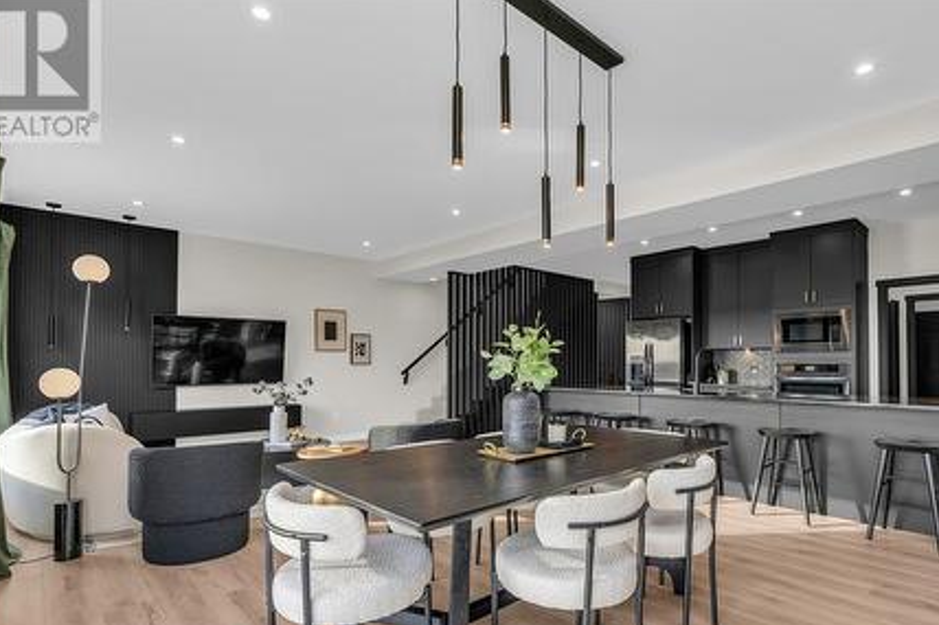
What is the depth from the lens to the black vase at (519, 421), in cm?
269.9
